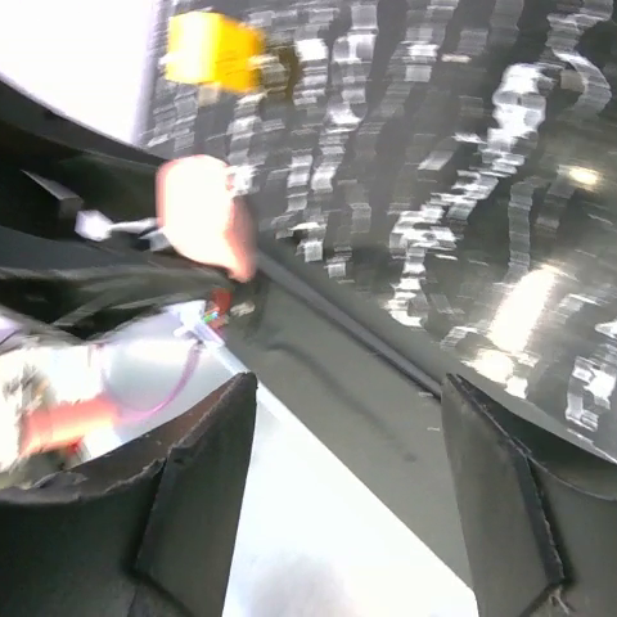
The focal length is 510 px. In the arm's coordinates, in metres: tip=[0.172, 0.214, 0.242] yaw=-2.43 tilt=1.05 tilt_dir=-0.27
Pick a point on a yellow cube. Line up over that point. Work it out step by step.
Yellow cube: pixel (215, 50)
Spot straight below the gripper: (607, 326)
Offset right in the picture ≈ -0.328 m
Offset up in the picture ≈ 0.249 m
Picture right, in the arm's axes = (cos(yaw), sin(yaw)) = (cos(-2.43), sin(-2.43)) = (-0.757, -0.653)
Picture up, in the arm's axes = (-sin(yaw), cos(yaw)) = (0.653, -0.757)
Move = offset right × picture right + offset up × picture up = -0.328 × (-0.757, -0.653) + 0.249 × (0.653, -0.757) = (0.411, 0.026) m
Target = tip + move = (0.172, 0.214) + (0.411, 0.026) = (0.583, 0.240) m
Distance to move = √(0.411² + 0.026²) = 0.412 m
Lined up to begin with (within 0.02 m)? 0.412 ≥ 0.02, so no
